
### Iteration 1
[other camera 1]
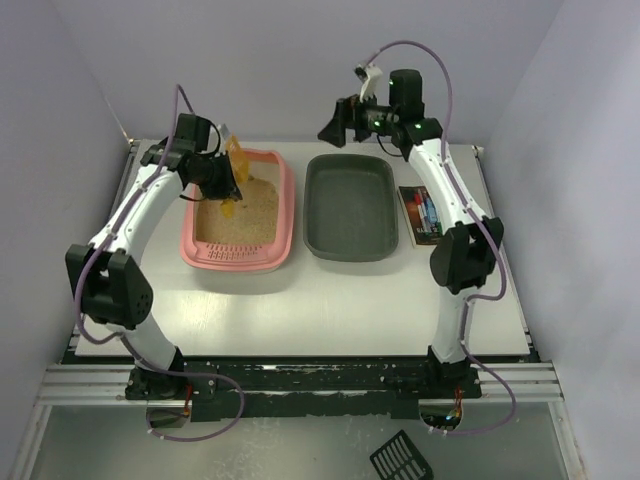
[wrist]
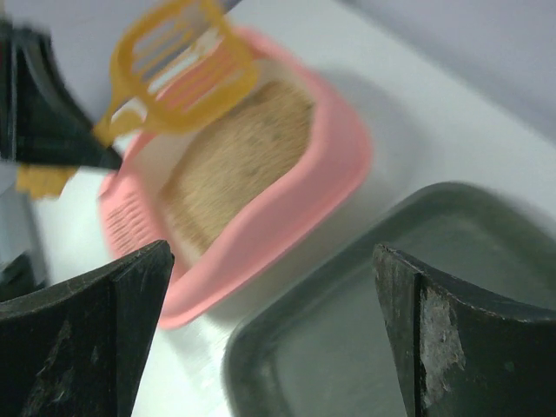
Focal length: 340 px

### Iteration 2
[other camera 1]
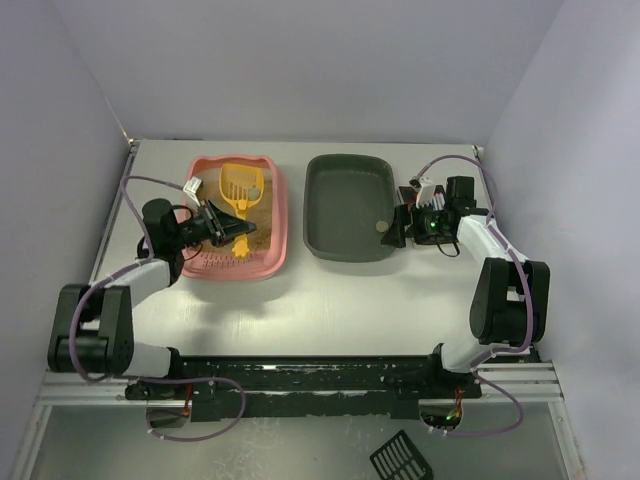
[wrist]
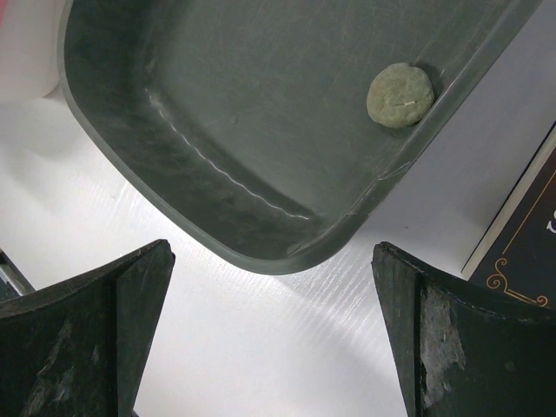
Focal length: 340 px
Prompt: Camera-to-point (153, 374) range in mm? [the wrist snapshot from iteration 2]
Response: The depth is 320mm.

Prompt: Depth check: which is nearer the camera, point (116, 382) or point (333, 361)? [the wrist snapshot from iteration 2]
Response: Closer: point (116, 382)

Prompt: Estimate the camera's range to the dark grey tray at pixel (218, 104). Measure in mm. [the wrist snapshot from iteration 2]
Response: About 260mm from the camera.

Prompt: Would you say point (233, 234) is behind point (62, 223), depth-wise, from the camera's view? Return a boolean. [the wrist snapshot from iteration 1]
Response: False

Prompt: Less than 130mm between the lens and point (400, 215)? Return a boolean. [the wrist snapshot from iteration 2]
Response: False

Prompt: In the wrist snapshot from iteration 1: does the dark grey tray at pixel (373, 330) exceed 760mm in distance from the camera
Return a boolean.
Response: False

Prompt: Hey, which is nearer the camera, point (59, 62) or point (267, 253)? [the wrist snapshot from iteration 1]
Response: It looks like point (267, 253) is nearer.

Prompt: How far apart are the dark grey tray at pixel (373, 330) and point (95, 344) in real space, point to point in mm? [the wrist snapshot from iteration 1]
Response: Best guess: 353mm.

